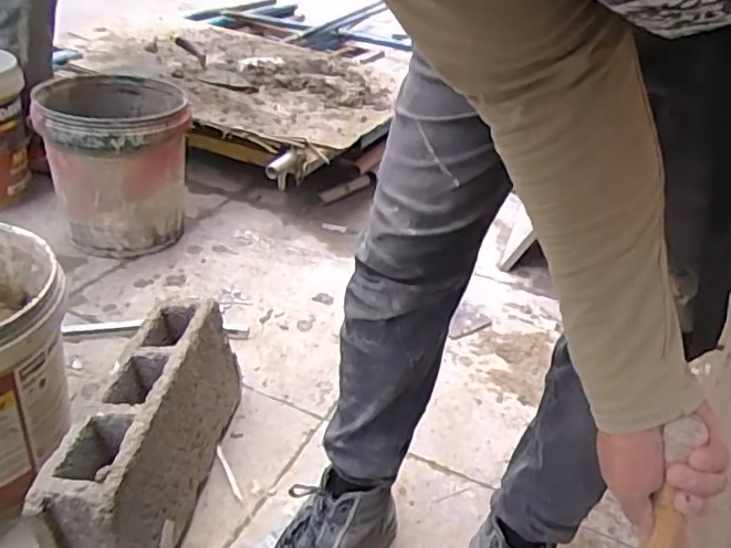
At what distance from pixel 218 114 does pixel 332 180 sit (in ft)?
1.22

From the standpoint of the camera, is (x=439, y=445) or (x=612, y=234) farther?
(x=439, y=445)

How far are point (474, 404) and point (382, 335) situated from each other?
549mm

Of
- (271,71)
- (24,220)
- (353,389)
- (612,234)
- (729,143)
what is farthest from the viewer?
(271,71)

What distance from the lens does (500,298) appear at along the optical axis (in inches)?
57.30

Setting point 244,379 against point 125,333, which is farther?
point 125,333

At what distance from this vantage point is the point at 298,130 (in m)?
1.67

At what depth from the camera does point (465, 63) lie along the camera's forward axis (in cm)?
36.4

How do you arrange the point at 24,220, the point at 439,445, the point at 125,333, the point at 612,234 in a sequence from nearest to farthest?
the point at 612,234 → the point at 439,445 → the point at 125,333 → the point at 24,220

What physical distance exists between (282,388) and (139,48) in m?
1.49

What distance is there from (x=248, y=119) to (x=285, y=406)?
87.1 cm

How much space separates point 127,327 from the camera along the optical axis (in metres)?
1.27

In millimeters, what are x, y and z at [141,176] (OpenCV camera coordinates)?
(-482, -210, 1371)

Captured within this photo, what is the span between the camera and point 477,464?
3.384 ft

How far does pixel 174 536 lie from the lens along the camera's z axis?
832mm

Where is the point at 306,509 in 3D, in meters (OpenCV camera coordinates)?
(-0.073, 0.294, 0.782)

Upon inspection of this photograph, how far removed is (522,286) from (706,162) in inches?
41.42

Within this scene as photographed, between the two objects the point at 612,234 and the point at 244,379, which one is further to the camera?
the point at 244,379

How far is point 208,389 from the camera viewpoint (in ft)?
3.12

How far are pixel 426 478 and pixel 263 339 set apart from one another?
44.2 centimetres

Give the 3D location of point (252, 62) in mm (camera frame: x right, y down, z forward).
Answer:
(-364, -684, 2063)

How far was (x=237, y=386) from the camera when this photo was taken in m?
1.10

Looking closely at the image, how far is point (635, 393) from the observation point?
1.493 feet
